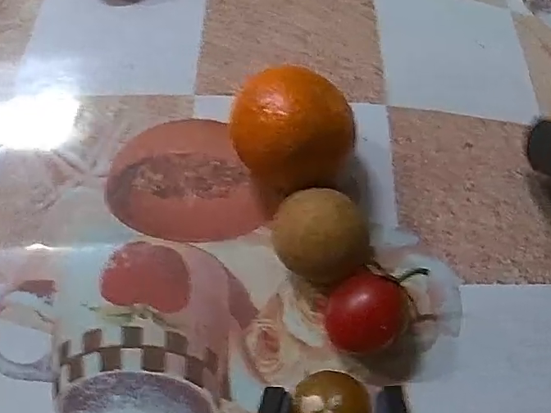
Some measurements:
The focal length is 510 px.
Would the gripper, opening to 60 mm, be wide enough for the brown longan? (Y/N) Y
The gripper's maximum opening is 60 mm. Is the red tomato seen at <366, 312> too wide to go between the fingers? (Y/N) N
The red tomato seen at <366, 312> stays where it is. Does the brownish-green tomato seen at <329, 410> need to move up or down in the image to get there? up
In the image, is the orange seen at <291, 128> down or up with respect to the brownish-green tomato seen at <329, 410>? up
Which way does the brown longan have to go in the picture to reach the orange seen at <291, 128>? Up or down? up
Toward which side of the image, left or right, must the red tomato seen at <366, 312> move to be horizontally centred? left
